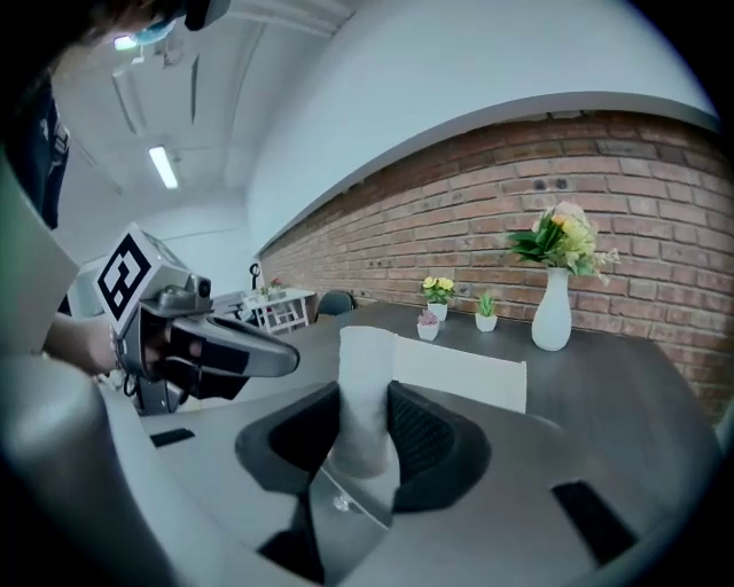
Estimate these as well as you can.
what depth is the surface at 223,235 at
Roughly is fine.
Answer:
261 cm
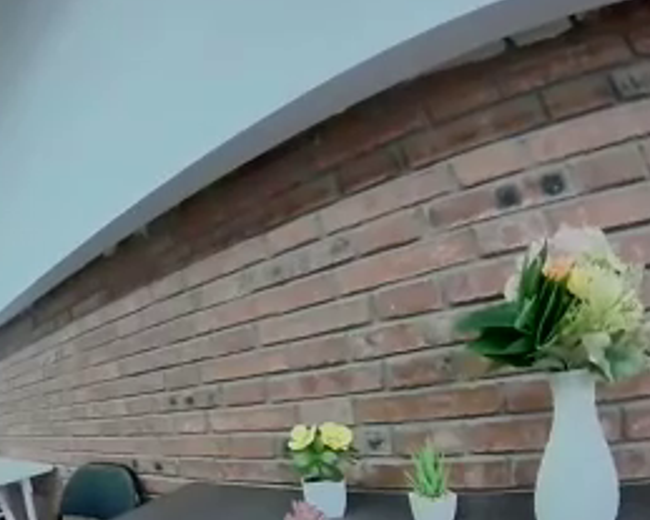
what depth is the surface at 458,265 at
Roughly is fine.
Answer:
65 cm
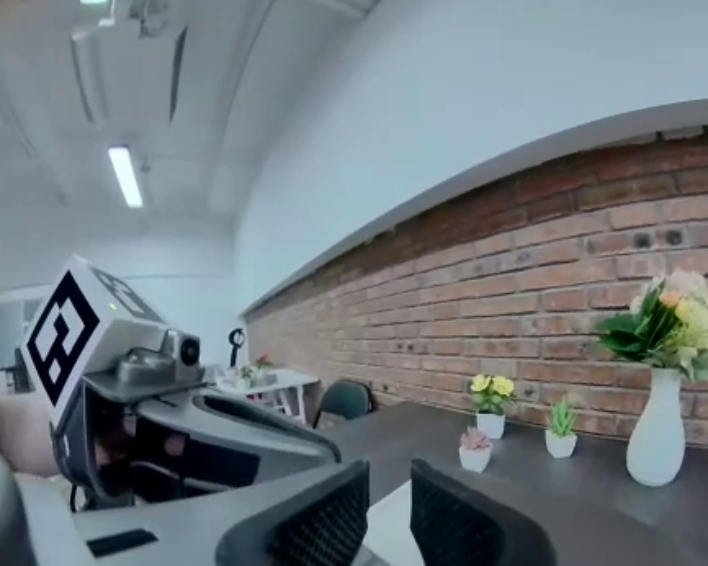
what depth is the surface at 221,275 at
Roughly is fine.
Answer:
345 cm
